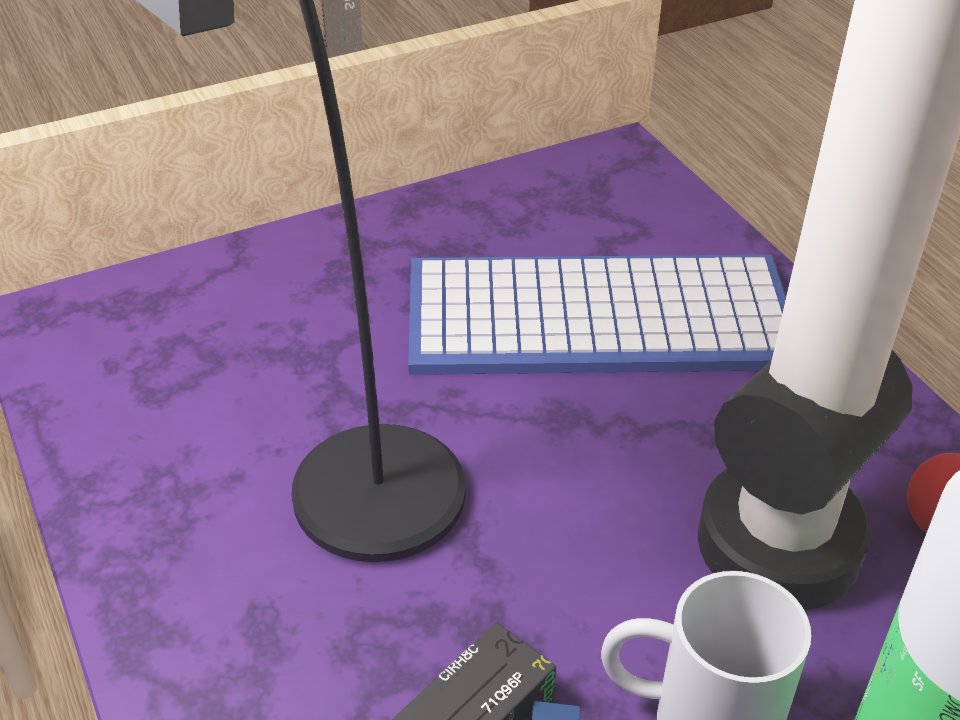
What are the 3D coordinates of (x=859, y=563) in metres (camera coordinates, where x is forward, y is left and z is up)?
(0.782, -0.237, -0.127)

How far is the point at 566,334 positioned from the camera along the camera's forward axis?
3.161 ft

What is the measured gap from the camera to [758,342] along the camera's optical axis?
954 mm

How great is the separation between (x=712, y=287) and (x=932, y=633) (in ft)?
1.563

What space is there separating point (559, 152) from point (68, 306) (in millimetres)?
465

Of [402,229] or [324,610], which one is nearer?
[324,610]

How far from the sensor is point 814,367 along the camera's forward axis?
0.683m

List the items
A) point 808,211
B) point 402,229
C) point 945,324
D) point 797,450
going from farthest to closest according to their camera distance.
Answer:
1. point 945,324
2. point 402,229
3. point 797,450
4. point 808,211

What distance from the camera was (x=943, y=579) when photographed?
54.4cm

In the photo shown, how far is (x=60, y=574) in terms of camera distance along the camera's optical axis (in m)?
0.808

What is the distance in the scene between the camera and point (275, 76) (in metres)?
1.017

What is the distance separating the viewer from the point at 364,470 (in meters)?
0.852

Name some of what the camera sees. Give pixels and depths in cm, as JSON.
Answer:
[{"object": "mug", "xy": [730, 640], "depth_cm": 72.9}]

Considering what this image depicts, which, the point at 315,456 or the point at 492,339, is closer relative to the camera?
the point at 315,456

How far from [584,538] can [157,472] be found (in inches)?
11.82

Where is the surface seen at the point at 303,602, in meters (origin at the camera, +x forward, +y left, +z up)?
(0.793, 0.112, -0.154)

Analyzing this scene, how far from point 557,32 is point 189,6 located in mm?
646

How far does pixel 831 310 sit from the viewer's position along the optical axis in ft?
2.147
